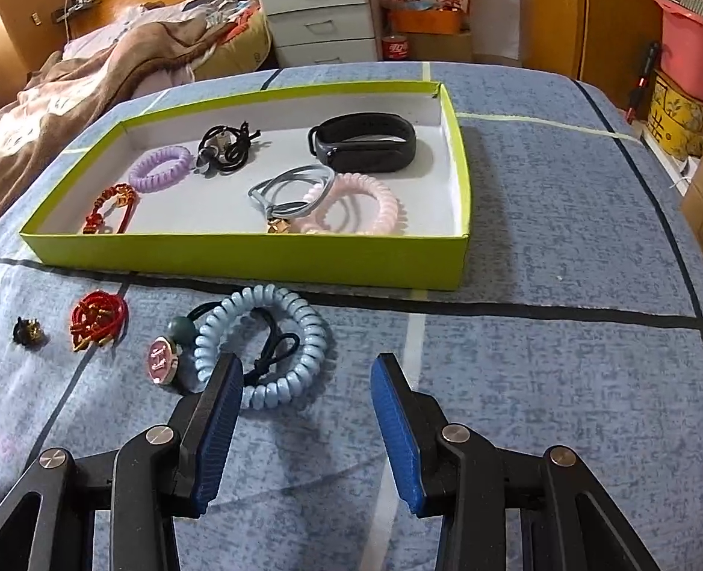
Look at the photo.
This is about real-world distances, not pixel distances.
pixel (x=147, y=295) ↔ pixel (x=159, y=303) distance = 11mm
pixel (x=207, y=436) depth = 75mm
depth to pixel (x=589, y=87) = 267mm
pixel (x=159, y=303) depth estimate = 165mm
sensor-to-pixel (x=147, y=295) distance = 170mm
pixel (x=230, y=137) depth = 241mm
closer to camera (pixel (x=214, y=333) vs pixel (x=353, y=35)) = pixel (x=214, y=333)
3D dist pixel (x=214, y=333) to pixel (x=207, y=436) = 72mm
